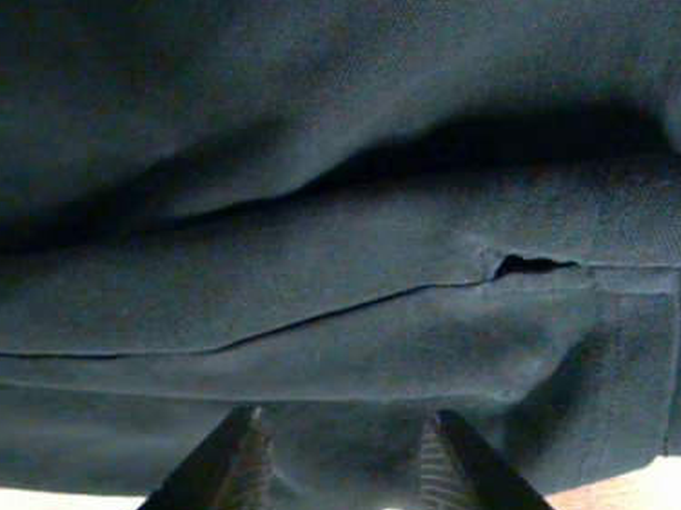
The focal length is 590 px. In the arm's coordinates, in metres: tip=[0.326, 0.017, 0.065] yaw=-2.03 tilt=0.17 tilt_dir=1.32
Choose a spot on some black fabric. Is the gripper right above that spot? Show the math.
Black fabric: at (318, 158)
Going straight down, the gripper lands at: (389, 232)
Error right in the image ≈ -0.021 m
Error up in the image ≈ 0.018 m
Image right, in the arm's axes = (cos(yaw), sin(yaw)) = (cos(-2.03), sin(-2.03)) = (-0.443, -0.896)
Image up, in the arm's axes = (-sin(yaw), cos(yaw)) = (0.896, -0.443)
Move = error right × image right + error up × image up = -0.021 × (-0.443, -0.896) + 0.018 × (0.896, -0.443) = (0.025, 0.011) m
New position = tip + move = (0.326, 0.017) + (0.025, 0.011) = (0.351, 0.028) m
Length of the move = √(0.025² + 0.011²) = 0.027 m
Lined up (within 0.02 m)? 0.027 ≥ 0.02, so no
